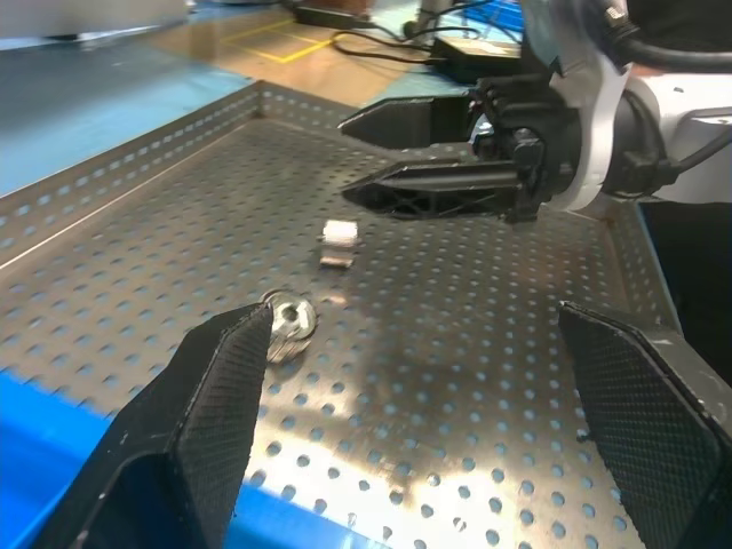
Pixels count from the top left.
I need to know which of pixel x=307, y=154 and pixel x=54, y=215 is farther from the camera. -> pixel x=307, y=154
Is it more than 40 cm from the camera to pixel x=79, y=41? -> Yes
From the camera's point of view, is pixel x=15, y=212 or pixel x=191, y=119 farther away? -> pixel x=191, y=119
How far is pixel x=54, y=215 to pixel x=15, y=212? Use cm. Leave out the unit. -> 2.5
Pixel x=337, y=229 — depth? Use cm. Leave out the unit. -> 29.8
i need the depth for pixel x=501, y=150
Use cm. Leave out the unit. -> 21.0
